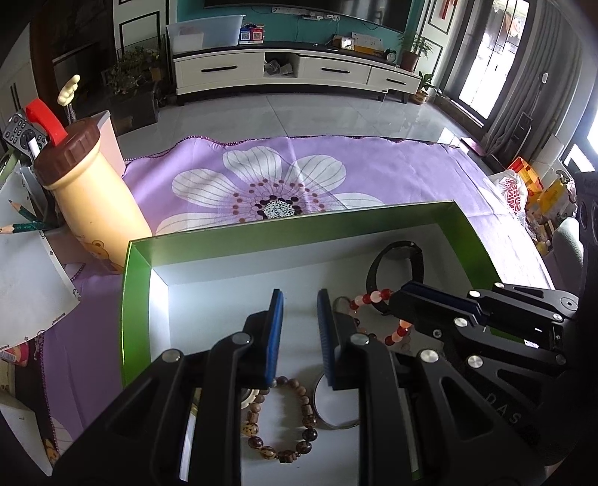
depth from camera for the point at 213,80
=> 1.199 m
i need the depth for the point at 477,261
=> 0.165 m
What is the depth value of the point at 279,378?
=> 0.148 m
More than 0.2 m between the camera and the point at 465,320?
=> Nope
